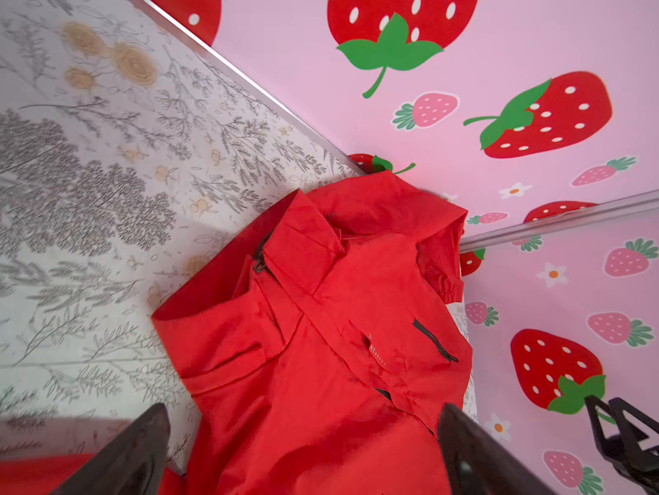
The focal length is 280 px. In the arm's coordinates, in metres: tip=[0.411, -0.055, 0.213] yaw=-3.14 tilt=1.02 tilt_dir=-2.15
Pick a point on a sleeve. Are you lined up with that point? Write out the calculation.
Sleeve: pixel (370, 205)
Going straight down, the gripper lands at: (154, 376)
Offset right in the picture ≈ 0.276 m
Offset up in the picture ≈ 0.234 m
Picture right, in the arm's axes = (cos(yaw), sin(yaw)) = (cos(-3.14), sin(-3.14)) = (-1.000, -0.002)
Picture up, in the arm's axes = (-sin(yaw), cos(yaw)) = (0.002, -1.000)
Move = offset right × picture right + offset up × picture up = 0.276 × (-1.000, -0.002) + 0.234 × (0.002, -1.000) = (-0.276, -0.235) m
Target = tip + move = (0.411, -0.055) + (-0.276, -0.235) = (0.135, -0.290) m
Length of the move = √((-0.276)² + (-0.235)²) = 0.362 m
Lined up (within 0.02 m)? 0.362 ≥ 0.02, so no
